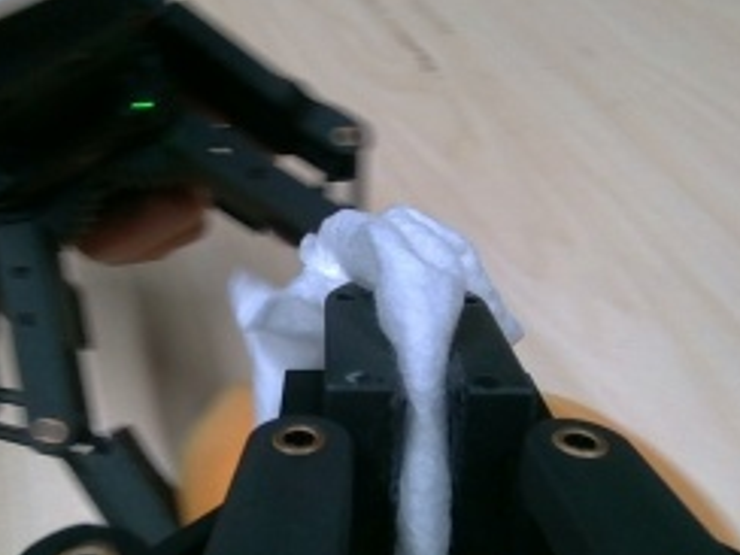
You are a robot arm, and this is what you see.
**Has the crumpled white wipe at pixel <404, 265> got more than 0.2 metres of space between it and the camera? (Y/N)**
N

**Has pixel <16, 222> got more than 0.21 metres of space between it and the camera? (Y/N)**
N

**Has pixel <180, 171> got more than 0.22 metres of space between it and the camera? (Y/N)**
N

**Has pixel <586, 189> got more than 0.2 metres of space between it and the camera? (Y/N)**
Y

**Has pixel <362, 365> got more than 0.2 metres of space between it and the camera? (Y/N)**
N

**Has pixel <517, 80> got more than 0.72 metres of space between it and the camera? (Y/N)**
N

